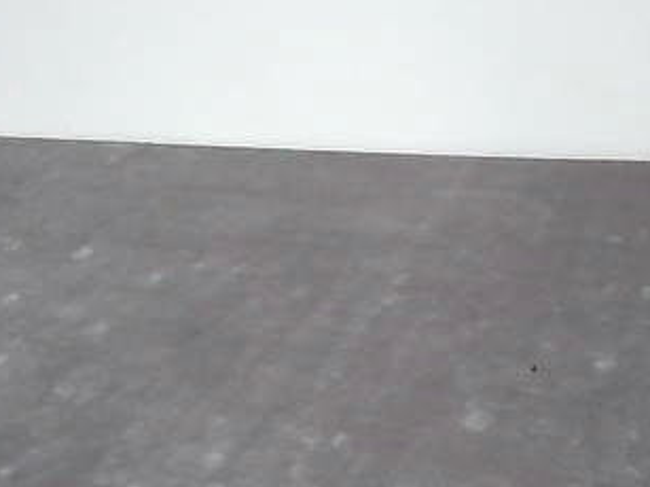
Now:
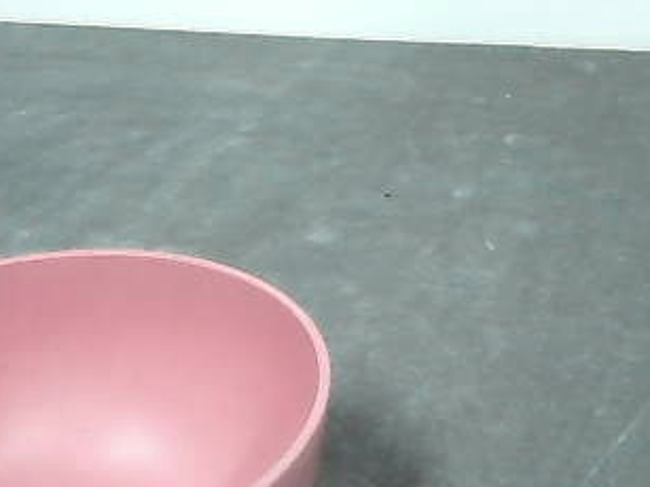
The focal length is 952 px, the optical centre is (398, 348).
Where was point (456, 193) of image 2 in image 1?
[598, 365]
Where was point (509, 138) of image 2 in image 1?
[646, 291]
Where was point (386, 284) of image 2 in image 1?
[540, 485]
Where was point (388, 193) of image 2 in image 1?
[535, 366]
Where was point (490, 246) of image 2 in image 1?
[633, 436]
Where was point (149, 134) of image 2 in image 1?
[313, 291]
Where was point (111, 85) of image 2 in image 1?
[273, 227]
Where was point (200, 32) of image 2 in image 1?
[346, 152]
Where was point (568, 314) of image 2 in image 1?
out of view
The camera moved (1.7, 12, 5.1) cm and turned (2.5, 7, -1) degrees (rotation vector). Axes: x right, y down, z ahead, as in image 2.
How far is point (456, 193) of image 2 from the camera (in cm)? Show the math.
In image 1: (598, 365)
Lens distortion: small
Without the rotation = (598, 365) rotated by (-2.5, -7, 1) degrees = (479, 408)
Shift in y = 408 − 193 = 215 px
Pixels from centre = 408 − 348 = 60 px
Depth = (focal length × move down − pixels from centre × move ahead) ÷ shift = (952 × 12 − 60 × 5.1) ÷ 215 = (11424 − 306) ÷ 215 = 11118 ÷ 215 = 51.7 cm
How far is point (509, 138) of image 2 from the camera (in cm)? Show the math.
In image 1: (646, 291)
Lens distortion: small
Without the rotation = (646, 291) rotated by (-2.5, -7, 1) degrees = (525, 337)
Shift in y = 337 − 138 = 199 px
Pixels from centre = 337 − 348 = -11 px
Depth = (focal length × move down − pixels from centre × move ahead) ÷ shift = (952 × 12 − (-11) × 5.1) ÷ 199 = (11424 − (-56.1)) ÷ 199 = 11480.1 ÷ 199 = 57.7 cm
